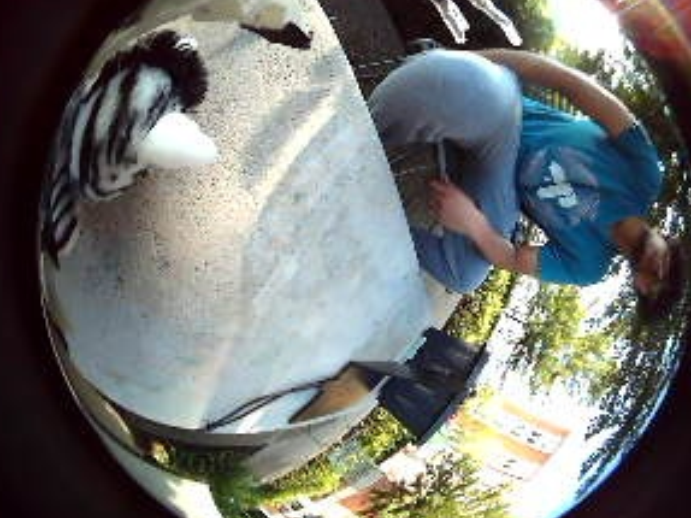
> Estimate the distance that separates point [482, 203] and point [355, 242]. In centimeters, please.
42.6 cm
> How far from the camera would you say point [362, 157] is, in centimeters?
19.4 cm
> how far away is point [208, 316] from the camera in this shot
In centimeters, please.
15.6 cm
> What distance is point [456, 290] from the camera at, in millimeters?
566 mm
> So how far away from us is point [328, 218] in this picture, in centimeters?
20.3 cm
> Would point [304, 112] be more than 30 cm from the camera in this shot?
Nope
